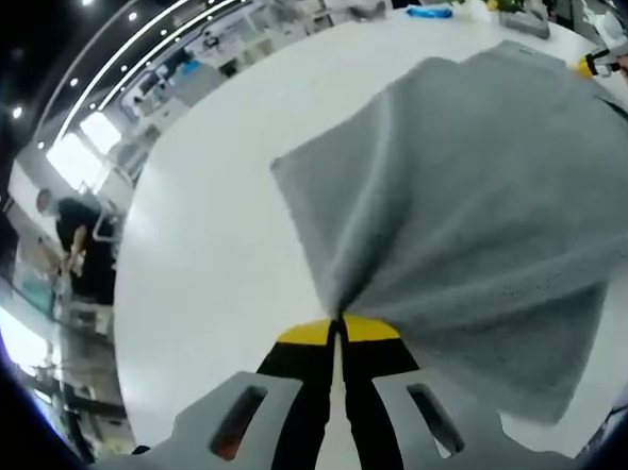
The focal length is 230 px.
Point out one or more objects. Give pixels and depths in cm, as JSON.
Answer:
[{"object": "white table", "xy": [207, 240], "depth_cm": 23.2}]

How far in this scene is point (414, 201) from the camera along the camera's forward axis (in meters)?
0.15

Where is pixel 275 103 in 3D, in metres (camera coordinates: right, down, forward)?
(-0.073, -0.231, 0.350)

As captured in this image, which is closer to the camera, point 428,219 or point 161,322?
point 428,219

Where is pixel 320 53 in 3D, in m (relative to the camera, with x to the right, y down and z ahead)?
(0.007, -0.474, 0.455)

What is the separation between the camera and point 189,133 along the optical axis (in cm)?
52.3

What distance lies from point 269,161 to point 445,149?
0.19 metres

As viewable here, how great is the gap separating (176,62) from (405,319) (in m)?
5.54

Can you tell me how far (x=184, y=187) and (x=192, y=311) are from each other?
9.06 inches

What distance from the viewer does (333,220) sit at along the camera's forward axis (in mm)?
171

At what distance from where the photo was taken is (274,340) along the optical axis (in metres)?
0.15

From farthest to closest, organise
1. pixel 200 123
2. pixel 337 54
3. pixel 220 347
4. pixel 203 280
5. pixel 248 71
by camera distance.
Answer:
pixel 248 71, pixel 200 123, pixel 337 54, pixel 203 280, pixel 220 347

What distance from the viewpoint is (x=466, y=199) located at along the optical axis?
0.13m

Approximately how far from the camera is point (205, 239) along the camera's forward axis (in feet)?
0.77

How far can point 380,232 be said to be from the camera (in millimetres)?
146

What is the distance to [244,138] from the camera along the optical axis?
1.052 ft

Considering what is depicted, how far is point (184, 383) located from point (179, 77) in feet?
17.21

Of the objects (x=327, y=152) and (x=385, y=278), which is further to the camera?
(x=327, y=152)
